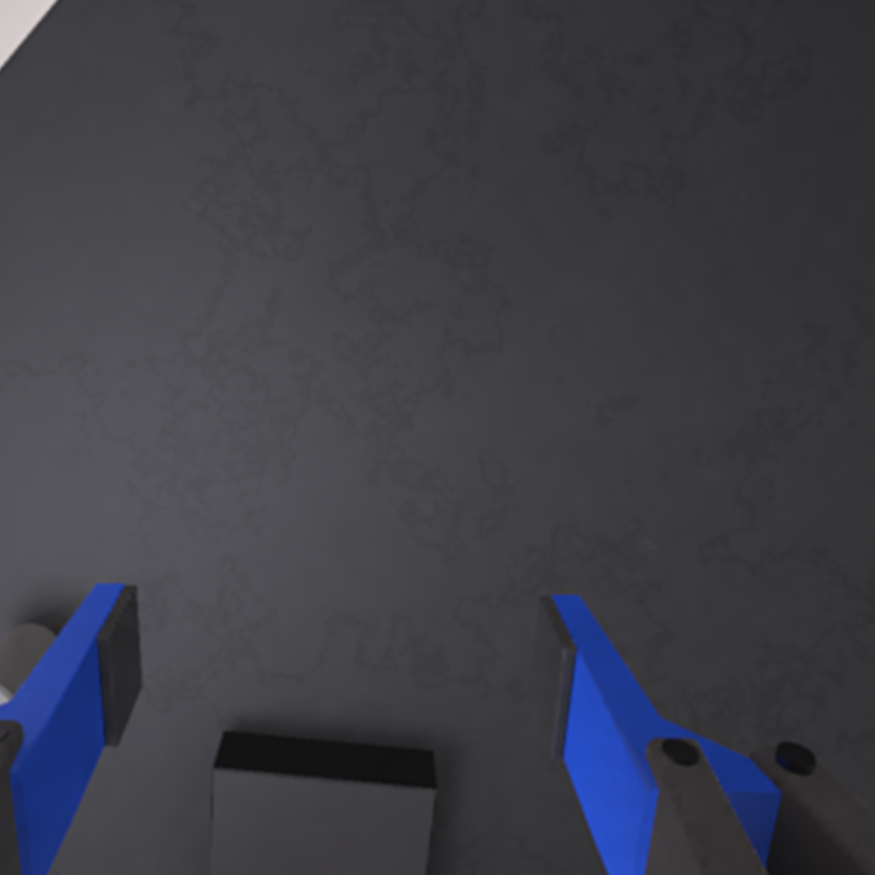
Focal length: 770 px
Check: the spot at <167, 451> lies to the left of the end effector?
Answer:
Yes.
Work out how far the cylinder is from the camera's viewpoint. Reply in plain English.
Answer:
The z-distance from the camera to the cylinder is 10.4 in.
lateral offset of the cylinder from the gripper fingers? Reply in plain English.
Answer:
In the left-right direction, the cylinder is displaced from the claw by 4.5 in left.
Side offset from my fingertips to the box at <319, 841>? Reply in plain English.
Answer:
In the left-right direction, the box is displaced from the claw by 0.3 in left.
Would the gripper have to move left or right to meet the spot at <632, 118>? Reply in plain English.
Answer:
Measured against the claw, the spot at <632, 118> lies right.
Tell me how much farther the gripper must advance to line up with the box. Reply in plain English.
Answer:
Counting only the direction the gripper points, the box is ahead of the jaw tips by 3.9 in.
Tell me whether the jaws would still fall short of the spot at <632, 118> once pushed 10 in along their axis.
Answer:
No.
